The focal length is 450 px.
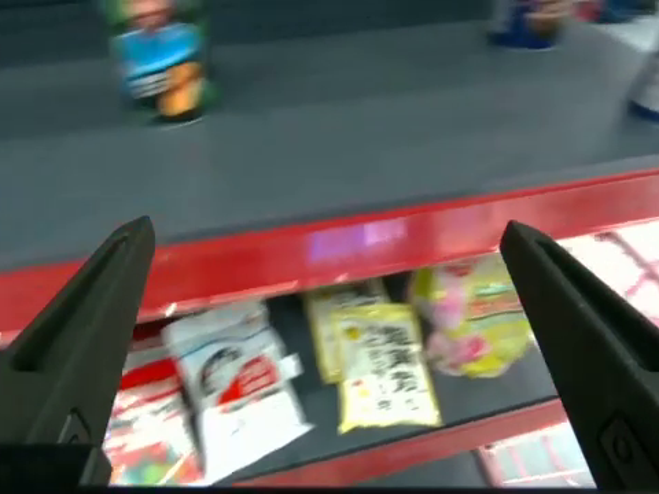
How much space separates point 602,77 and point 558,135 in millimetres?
130

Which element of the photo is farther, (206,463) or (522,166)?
(206,463)

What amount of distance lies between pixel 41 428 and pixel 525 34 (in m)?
0.52

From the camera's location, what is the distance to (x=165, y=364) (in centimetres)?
60.2

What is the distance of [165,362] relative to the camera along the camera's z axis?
23.79 inches

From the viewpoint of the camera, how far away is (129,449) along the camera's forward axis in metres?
0.54

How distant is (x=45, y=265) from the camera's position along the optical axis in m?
0.23

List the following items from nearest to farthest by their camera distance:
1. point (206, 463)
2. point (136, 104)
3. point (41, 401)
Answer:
1. point (41, 401)
2. point (136, 104)
3. point (206, 463)

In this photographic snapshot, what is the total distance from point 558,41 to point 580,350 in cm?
48.7

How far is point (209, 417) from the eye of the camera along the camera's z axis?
1.859 feet

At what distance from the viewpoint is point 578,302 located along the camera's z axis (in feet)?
0.32

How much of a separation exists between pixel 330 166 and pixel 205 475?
0.44m

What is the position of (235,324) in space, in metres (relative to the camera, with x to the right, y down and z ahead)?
(-0.138, 0.113, 0.644)

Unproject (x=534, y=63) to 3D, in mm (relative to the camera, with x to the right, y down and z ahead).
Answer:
(194, -174, 445)

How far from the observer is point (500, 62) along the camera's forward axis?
1.470 ft

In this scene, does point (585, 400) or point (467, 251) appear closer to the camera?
point (585, 400)

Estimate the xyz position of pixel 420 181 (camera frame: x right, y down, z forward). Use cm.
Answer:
(5.8, -4.2, 29.5)

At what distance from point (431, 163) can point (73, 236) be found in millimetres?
230

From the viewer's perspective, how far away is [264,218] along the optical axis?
263mm

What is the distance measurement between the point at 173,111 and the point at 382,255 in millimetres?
192

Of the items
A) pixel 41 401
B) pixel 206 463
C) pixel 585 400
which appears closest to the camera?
pixel 41 401

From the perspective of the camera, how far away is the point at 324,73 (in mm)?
422

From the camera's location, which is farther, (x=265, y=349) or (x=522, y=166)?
(x=265, y=349)
